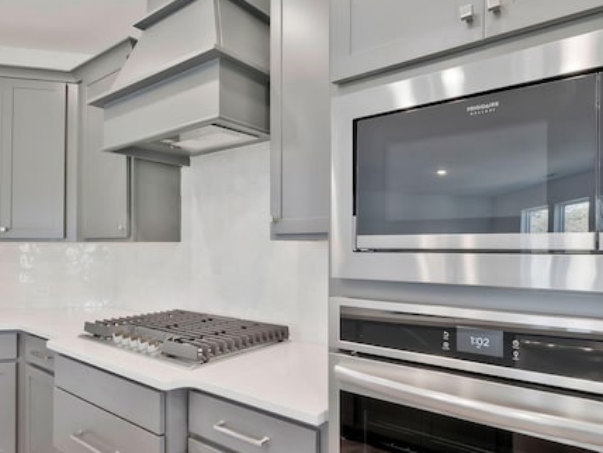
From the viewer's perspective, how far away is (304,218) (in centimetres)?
155

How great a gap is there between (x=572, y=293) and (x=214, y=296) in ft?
6.73

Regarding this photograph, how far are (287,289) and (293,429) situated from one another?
3.26ft

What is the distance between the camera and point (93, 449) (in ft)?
5.71

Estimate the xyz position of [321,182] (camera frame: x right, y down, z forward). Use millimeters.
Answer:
(76, -157, 1511)

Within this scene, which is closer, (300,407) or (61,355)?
(300,407)

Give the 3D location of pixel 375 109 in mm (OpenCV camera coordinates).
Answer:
(177, -271, 974)

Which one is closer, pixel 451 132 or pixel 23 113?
pixel 451 132

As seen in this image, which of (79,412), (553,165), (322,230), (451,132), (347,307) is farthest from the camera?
(79,412)

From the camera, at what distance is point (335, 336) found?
41.0 inches

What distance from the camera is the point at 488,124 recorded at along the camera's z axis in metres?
0.80

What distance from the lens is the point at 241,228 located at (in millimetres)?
2351

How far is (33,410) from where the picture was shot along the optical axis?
247 centimetres

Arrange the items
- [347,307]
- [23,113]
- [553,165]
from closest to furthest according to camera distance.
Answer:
[553,165], [347,307], [23,113]

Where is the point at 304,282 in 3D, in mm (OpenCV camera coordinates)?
(21, 274, 2037)

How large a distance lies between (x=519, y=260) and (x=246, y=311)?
5.74ft

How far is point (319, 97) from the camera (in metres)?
1.53

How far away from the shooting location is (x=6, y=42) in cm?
327

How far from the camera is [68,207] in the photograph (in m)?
2.87

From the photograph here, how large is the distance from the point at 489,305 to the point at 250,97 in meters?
1.39

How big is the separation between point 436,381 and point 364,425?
24 centimetres

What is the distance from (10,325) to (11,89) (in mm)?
1501
